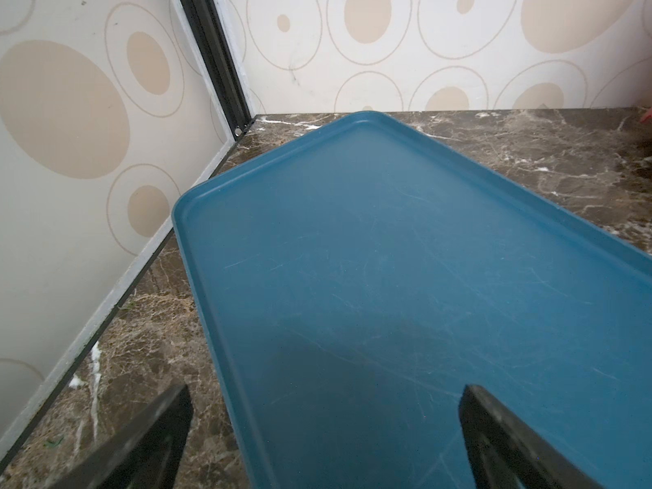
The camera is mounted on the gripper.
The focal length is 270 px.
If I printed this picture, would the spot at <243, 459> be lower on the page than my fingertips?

Yes.

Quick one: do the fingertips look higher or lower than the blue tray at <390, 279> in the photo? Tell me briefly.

In the photo, the fingertips appear lower than the blue tray at <390, 279>.

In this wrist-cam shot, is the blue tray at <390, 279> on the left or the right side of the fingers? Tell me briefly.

The answer is right.

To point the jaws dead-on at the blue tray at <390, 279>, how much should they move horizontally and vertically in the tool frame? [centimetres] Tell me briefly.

You'd move 4.9cm to the right and 2.6cm down.

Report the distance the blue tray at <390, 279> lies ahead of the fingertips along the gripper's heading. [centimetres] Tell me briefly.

About 11.0cm.

